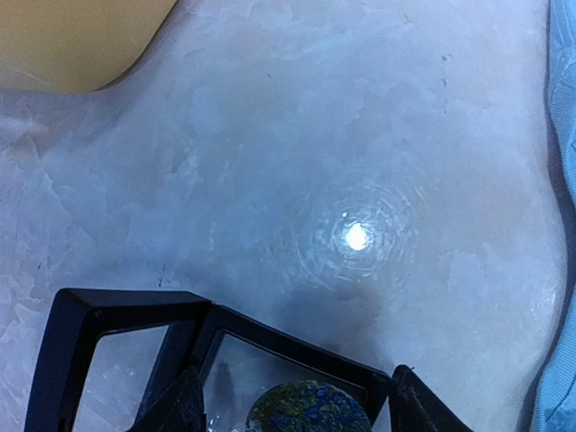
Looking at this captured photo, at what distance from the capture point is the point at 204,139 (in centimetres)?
14.3

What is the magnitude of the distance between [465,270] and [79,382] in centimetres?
12.3

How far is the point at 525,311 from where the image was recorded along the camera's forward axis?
0.109 m

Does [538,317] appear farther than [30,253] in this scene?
No

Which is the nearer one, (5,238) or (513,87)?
(513,87)

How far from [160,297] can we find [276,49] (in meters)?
0.116

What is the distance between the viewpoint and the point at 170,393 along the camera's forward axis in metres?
0.078

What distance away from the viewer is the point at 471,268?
116 millimetres

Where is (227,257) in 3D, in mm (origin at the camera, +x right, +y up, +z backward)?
(-23, -16, -132)

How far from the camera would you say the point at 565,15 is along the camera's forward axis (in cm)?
11.4

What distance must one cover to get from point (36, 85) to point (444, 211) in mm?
201

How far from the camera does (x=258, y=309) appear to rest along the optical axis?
12.6cm

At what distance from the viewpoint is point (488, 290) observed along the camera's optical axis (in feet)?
0.373

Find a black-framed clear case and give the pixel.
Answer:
(290, 344)

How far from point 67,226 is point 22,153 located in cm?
6.6

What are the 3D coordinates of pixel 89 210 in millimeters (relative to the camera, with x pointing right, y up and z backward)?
(-93, 2, -147)

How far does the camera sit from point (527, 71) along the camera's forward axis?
127 mm

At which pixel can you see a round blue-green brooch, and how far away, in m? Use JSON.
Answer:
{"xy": [310, 421], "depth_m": 0.087}

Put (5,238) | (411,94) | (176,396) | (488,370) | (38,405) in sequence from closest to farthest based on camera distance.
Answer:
(38,405), (176,396), (488,370), (411,94), (5,238)
